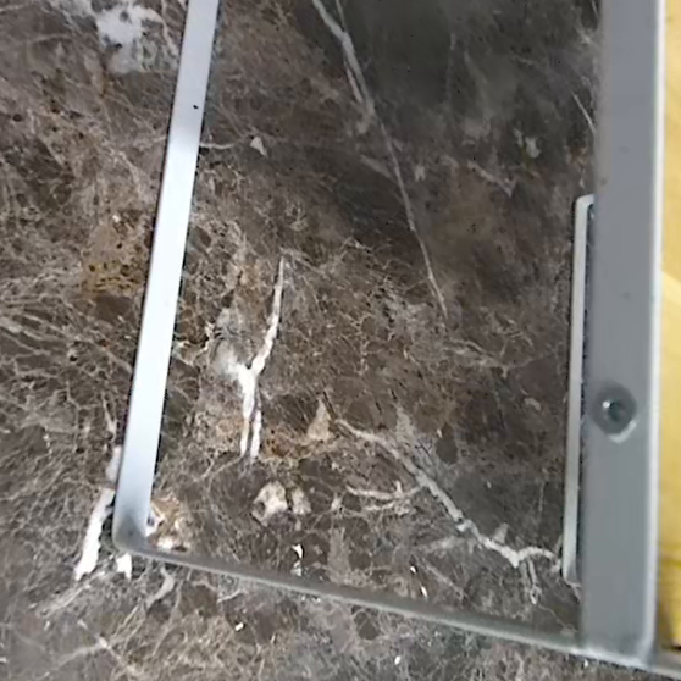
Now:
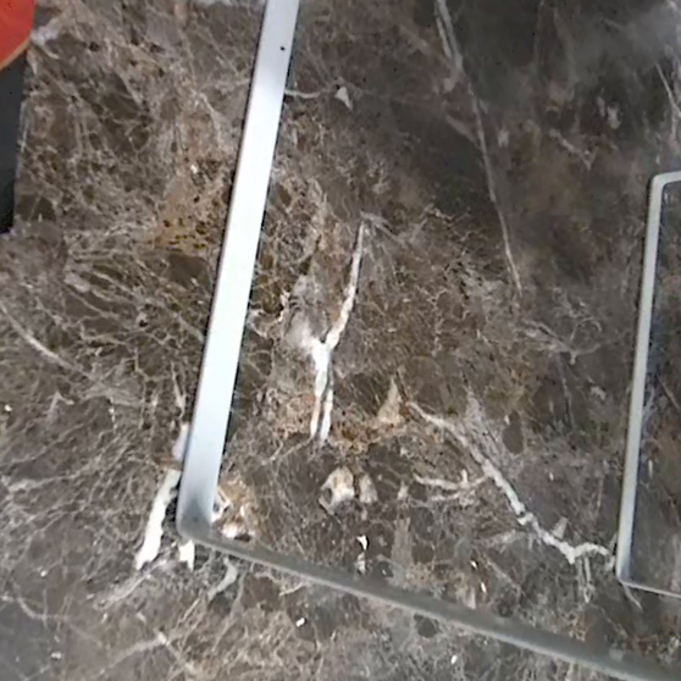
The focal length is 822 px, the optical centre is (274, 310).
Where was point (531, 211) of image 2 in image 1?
[452, 238]
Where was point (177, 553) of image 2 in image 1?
[115, 565]
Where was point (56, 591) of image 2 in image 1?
[0, 601]
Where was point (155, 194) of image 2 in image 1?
[80, 243]
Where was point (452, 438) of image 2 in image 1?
[383, 452]
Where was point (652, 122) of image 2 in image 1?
[573, 149]
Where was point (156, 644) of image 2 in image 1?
[98, 649]
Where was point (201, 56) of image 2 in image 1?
[119, 119]
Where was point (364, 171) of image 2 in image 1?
[281, 211]
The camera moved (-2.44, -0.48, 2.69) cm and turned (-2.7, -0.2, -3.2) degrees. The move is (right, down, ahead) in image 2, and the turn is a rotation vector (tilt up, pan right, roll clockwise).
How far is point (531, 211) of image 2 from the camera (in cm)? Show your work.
In image 1: (452, 238)
Lens distortion: small
Without the rotation = (452, 238) rotated by (2.7, 0.2, 3.2) degrees = (461, 209)
Shift in x = 461 − 531 = -70 px
Pixels from centre = 461 − 274 = 187 px
Depth = (focal length × move right − pixels from centre × move ahead) ÷ shift = (822 × (-2.44) − 187 × 2.69) ÷ (-70) = (-2005.68 − 503.03) ÷ (-70) = -2508.71 ÷ (-70) = 35.8 cm
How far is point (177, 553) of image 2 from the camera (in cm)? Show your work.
In image 1: (115, 565)
Lens distortion: small, but non-square pixels can throw off triangulation
Depth by eye ≈ 22.6 cm
